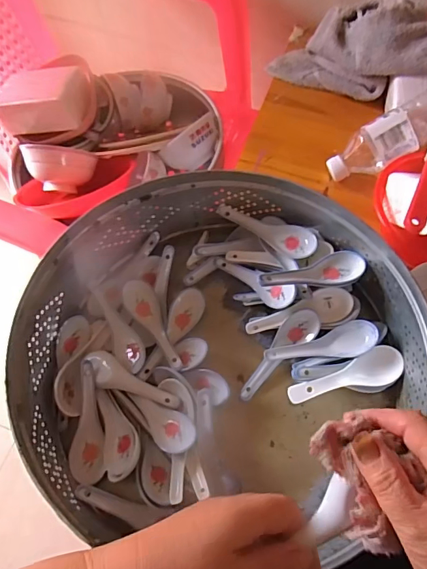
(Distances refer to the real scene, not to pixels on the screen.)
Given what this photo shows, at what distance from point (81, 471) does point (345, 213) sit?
0.387 meters

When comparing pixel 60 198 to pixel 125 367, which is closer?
pixel 125 367

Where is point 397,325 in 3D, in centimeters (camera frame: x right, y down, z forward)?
(20.4, 4.6, 47.2)

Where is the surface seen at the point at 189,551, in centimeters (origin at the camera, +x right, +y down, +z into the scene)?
(-1.3, 14.3, 22.9)

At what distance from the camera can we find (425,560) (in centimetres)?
24.1

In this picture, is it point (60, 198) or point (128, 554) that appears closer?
point (128, 554)

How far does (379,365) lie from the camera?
0.466 meters

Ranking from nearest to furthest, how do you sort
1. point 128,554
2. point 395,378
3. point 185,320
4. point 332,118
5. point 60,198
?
point 128,554 → point 395,378 → point 185,320 → point 332,118 → point 60,198

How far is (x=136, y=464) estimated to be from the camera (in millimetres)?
441

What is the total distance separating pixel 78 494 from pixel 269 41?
2.719 ft

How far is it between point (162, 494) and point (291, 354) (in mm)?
201

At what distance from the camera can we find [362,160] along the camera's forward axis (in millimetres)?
596

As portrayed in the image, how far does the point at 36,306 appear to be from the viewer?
0.460 m

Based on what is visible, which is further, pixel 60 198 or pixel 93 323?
pixel 60 198

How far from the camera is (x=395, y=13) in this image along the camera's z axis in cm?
57.3

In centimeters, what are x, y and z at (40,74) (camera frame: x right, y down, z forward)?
(-26.7, -32.5, 72.2)

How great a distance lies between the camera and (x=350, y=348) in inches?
18.78

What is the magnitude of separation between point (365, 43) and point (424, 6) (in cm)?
8.3

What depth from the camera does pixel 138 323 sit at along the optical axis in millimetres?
523

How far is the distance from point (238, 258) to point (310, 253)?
0.086 meters

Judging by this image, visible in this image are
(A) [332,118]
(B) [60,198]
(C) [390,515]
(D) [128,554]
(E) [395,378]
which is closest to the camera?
(D) [128,554]

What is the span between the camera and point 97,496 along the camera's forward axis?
42.2cm

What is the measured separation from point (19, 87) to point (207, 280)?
1.420 ft
